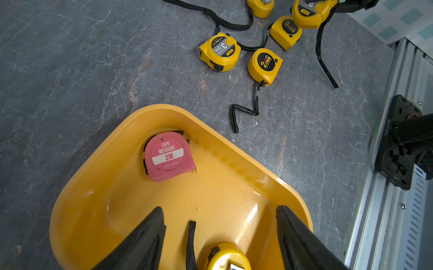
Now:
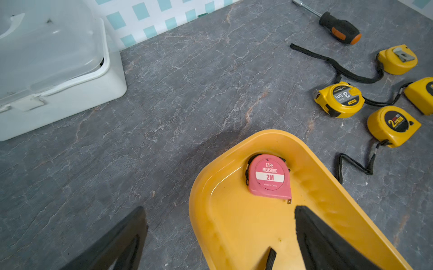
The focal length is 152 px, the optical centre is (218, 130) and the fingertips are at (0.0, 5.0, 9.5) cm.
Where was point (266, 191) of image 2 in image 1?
[168, 172]
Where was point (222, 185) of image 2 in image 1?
[120, 188]
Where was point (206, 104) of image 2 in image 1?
[67, 98]
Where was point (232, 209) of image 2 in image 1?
[141, 207]
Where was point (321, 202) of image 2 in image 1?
[222, 157]
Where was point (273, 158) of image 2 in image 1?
[168, 135]
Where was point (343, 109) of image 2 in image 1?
[224, 61]
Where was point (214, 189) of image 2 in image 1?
[109, 200]
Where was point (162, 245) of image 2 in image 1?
out of view
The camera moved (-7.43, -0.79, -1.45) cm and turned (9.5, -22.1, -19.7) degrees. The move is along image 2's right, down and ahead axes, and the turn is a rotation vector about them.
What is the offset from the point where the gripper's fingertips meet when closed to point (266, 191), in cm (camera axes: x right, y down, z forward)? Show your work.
Match in image 1: (168, 172)
Lens distortion: small
With the camera's turn undone = (168, 172) rotated by (-9.5, 22.1, 19.7) degrees = (211, 187)
Parallax in x = 211 − 266 = -55 px
Pixels from centre = 211 − 218 = -7 px
Depth = (focal length × move right − pixels from centre × move ahead) ÷ parallax = (152 × (-7.43) − (-7) × (-1.45)) ÷ (-55) = (-1129.36 − 10.15) ÷ (-55) = -1139.51 ÷ (-55) = 20.7 cm
Right of the camera ≈ 6.5 cm
Down from the camera ≈ 7.8 cm
From the fingertips = (right, down, depth) − fingertips = (6.5, 7.8, 20.7) − (0.0, 5.0, 9.5) = (6.5, 2.8, 11.2) cm
Is that point where the fingertips would close? no
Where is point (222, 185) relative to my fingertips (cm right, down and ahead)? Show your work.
Match in image 1: (120, 188)
Lens distortion: small
With the camera's turn undone = (120, 188) rotated by (-9.5, 22.1, 19.7) degrees = (170, 182)
Parallax in x = 170 − 222 = -52 px
Pixels from centre = 170 − 218 = -48 px
Depth = (focal length × move right − pixels from centre × move ahead) ÷ parallax = (152 × (-7.43) − (-48) × (-1.45)) ÷ (-52) = (-1129.36 − 69.6) ÷ (-52) = -1198.96 ÷ (-52) = 23.1 cm
Right of the camera ≈ 0.7 cm
Down from the camera ≈ 7.8 cm
From the fingertips = (right, down, depth) − fingertips = (0.7, 7.8, 23.1) − (0.0, 5.0, 9.5) = (0.7, 2.8, 13.6) cm
Is that point where the fingertips would close? no
